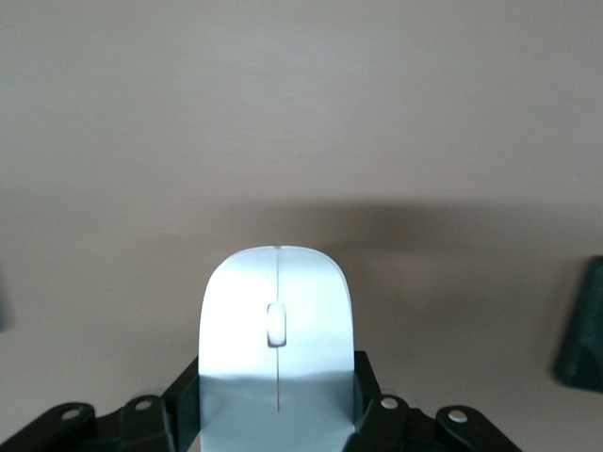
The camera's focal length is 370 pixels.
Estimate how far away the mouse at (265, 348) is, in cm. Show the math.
True size ≈ 5.8 cm
Opposite edges: (199, 348), (353, 348)
Size in pixels = 353 - 199 = 154 px
Distance from the camera = focal length × true size / size in pixels = 370 × 5.8 / 154 = 13.9 cm
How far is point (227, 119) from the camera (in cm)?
22.3
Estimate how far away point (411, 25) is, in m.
0.202
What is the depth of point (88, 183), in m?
0.241
